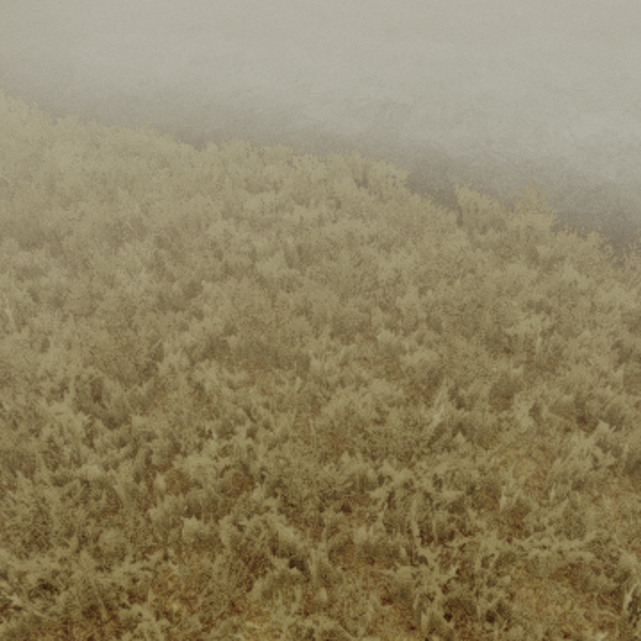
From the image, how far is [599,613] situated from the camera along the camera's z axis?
378 centimetres

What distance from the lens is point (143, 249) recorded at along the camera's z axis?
6.94 metres

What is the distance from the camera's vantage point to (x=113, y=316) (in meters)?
6.13

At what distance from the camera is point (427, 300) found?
6.24 metres

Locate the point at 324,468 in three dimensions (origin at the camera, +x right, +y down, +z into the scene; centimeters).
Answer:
(3, 120, 445)

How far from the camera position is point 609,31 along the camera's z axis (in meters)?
15.8

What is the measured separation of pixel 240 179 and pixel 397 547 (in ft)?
20.8

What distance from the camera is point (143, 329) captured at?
546 cm

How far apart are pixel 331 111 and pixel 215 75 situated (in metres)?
3.29

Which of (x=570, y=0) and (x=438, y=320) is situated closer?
(x=438, y=320)

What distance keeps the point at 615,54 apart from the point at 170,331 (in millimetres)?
13230

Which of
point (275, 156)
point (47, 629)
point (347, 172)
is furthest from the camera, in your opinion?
point (275, 156)

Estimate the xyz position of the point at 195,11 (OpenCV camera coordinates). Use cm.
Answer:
(-352, -843, 1780)

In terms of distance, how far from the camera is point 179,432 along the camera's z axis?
4.91 m

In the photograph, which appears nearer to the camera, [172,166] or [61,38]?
[172,166]

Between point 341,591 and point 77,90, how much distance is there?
12086 mm

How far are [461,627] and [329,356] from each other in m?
2.79

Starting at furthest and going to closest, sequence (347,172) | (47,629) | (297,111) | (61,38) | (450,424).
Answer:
(61,38) → (297,111) → (347,172) → (450,424) → (47,629)

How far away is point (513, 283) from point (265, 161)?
4.48 metres

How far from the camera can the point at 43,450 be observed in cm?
502

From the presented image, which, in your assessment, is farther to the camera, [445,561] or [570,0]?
[570,0]

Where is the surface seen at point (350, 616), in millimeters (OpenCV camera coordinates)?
(215, 2085, 3718)

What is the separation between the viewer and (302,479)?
427 cm
